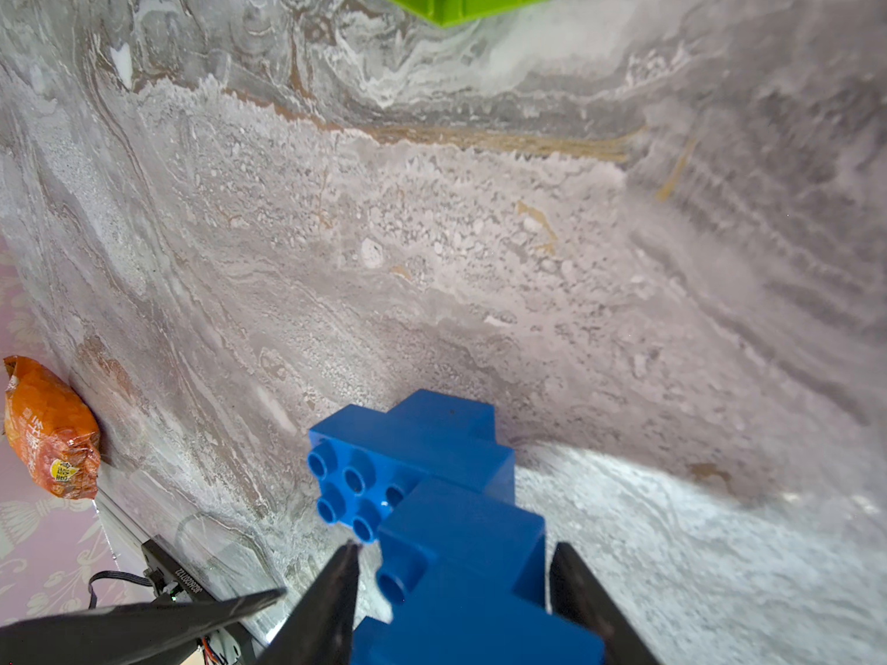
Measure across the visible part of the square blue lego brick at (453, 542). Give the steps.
Actual size ≈ 3.5 cm
Edges: (380, 542), (544, 543)
Size in the image = √((544 - 380)² + (543 - 542)²) = 164 px
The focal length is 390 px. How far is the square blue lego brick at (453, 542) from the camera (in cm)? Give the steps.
Distance = focal length × actual size / size in the image = 390 × 3.5 / 164 = 8.3 cm
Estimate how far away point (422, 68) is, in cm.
11.2
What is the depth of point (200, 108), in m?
0.17
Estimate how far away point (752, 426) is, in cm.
9.3
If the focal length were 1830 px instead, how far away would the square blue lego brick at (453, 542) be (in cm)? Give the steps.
Distance = focal length × actual size / size in the image = 1830 × 3.5 / 164 = 39.1 cm
